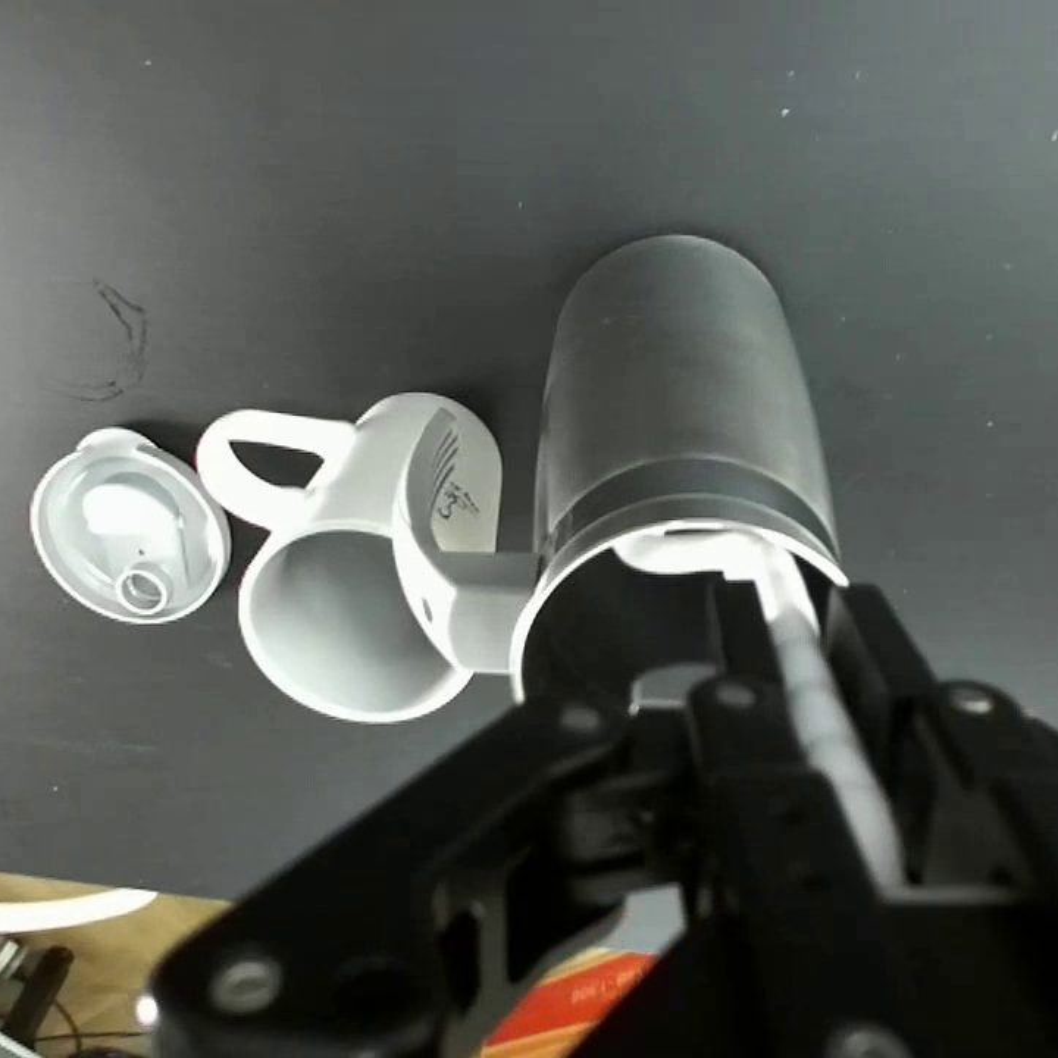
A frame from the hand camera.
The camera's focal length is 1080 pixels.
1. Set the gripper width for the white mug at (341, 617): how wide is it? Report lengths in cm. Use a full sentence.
The white mug at (341, 617) is roughly 9.7 cm across.
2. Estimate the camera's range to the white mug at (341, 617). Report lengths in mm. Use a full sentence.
The range from the camera to the white mug at (341, 617) is 418 mm.
